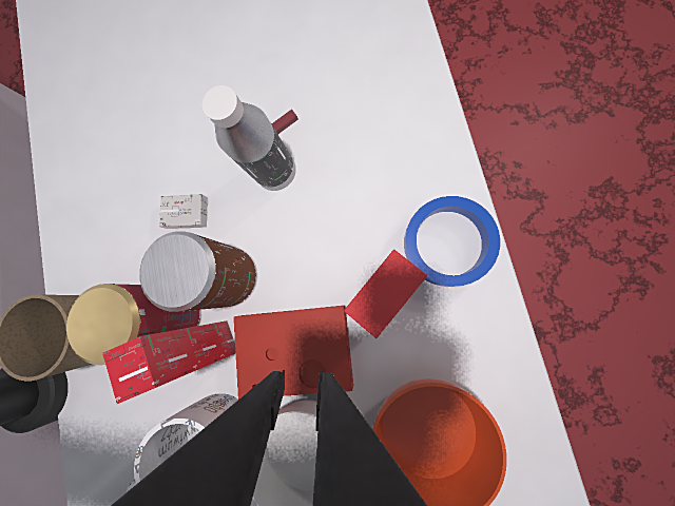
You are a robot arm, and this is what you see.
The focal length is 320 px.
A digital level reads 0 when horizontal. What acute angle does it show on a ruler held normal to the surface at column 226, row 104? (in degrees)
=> 90 deg
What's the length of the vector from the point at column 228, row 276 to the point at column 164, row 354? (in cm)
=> 9 cm
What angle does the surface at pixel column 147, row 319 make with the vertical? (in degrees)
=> 0 deg
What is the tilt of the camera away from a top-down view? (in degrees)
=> 10 deg
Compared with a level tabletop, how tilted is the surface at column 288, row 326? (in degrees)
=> 0 deg
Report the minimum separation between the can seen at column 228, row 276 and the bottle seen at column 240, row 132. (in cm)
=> 8 cm
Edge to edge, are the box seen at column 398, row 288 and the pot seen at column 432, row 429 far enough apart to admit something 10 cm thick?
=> no
